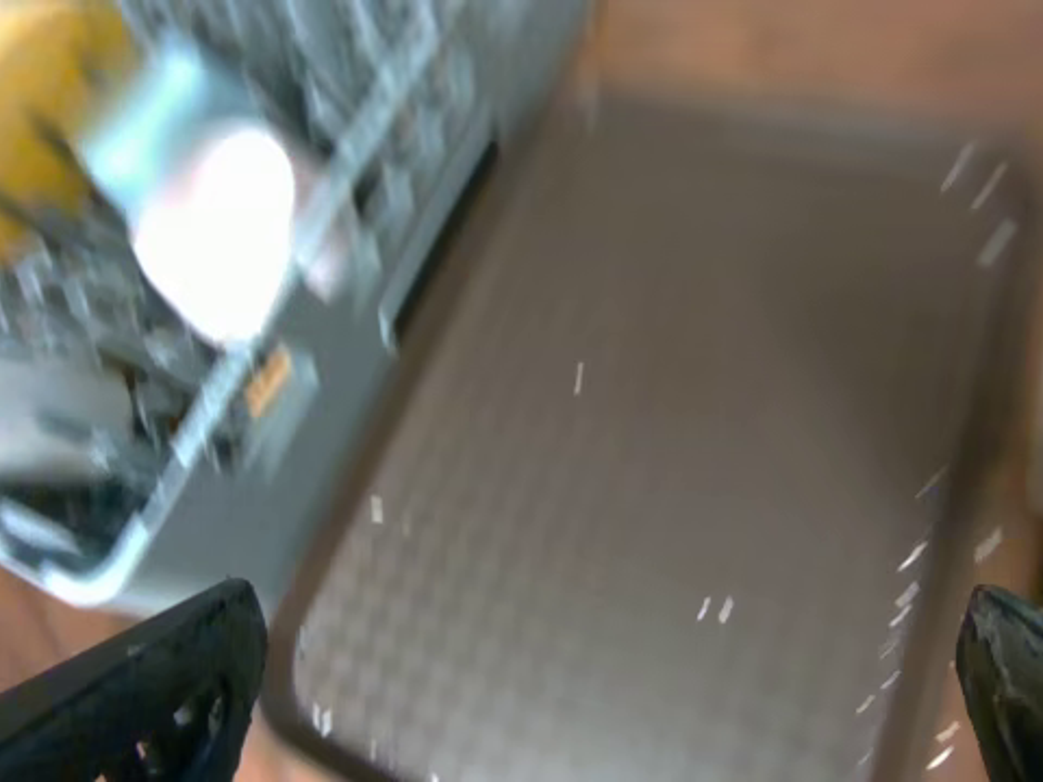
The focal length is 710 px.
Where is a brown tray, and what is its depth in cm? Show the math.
Pixel: (596, 604)
Endpoints: (388, 395), (936, 523)
Apparent size = √((936 − 388)² + (523 − 395)²) = 563 px
Real size ≈ 28.4 cm
Depth = focal length × real size ÷ apparent size = 710 × 28.4 ÷ 563 = 35.8 cm
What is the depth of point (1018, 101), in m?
0.371
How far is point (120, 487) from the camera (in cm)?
40.6
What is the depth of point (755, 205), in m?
0.385
